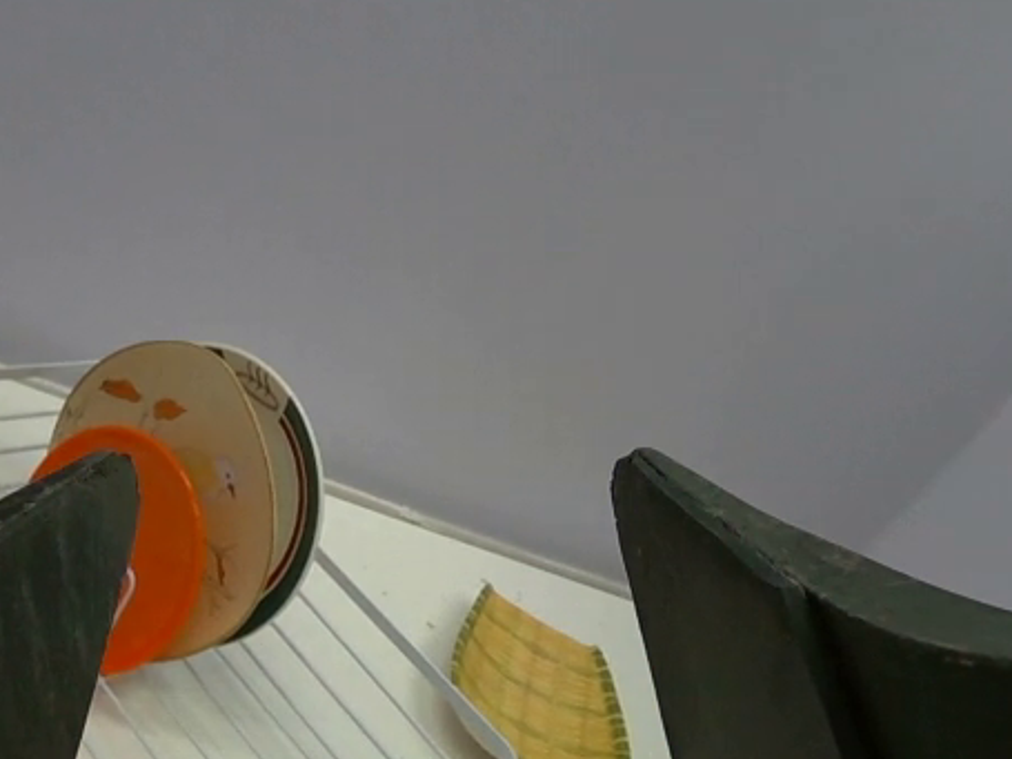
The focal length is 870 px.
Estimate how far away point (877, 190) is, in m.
0.812
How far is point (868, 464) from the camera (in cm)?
99.3
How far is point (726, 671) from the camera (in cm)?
10.2
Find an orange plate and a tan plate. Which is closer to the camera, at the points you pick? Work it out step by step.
Orange plate: pixel (167, 557), depth ≈ 50.5 cm
Tan plate: pixel (543, 686), depth ≈ 75.6 cm
Depths: 50.5 < 75.6
Closer: orange plate
